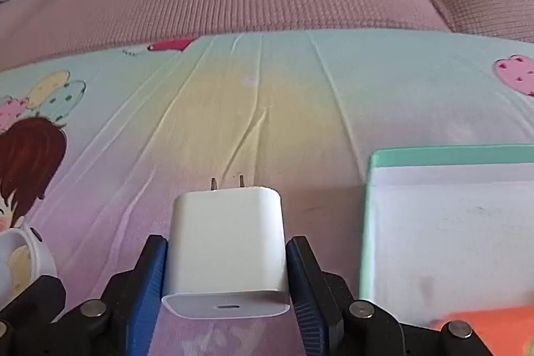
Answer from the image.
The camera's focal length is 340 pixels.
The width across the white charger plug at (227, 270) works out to 39 mm.
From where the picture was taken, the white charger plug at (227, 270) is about 105 mm away.
